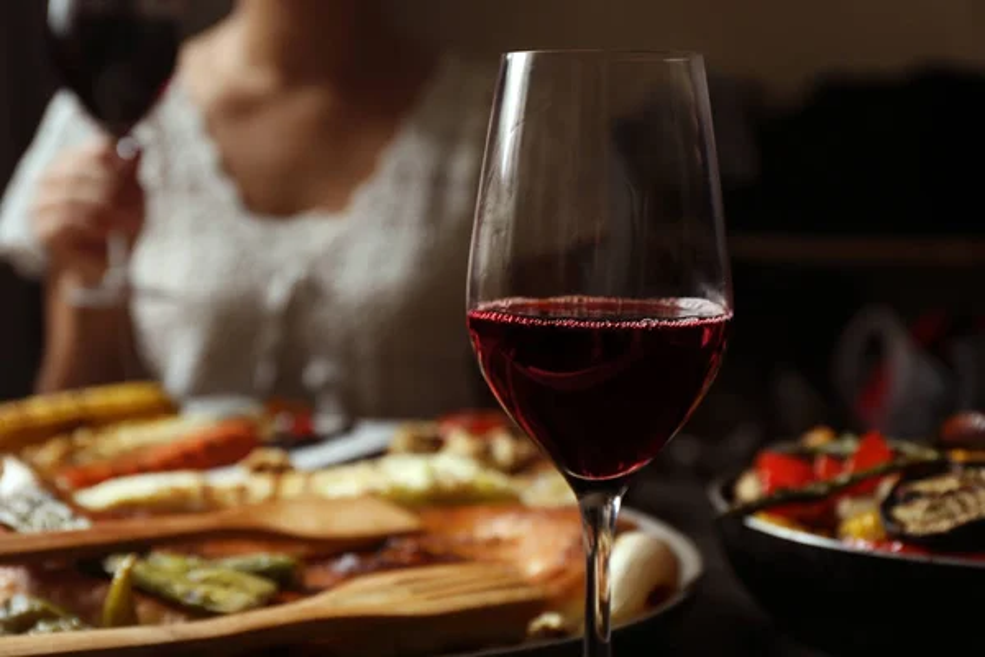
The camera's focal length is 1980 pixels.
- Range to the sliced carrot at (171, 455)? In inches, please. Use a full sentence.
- Along the camera's viewing axis, the sliced carrot at (171, 455) is 37.3 in out.
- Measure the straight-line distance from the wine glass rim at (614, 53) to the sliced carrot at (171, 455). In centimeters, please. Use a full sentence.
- A straight line from the wine glass rim at (614, 53) to the sliced carrot at (171, 455) would be 41.3 cm long.
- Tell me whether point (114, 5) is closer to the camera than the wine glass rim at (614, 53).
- No
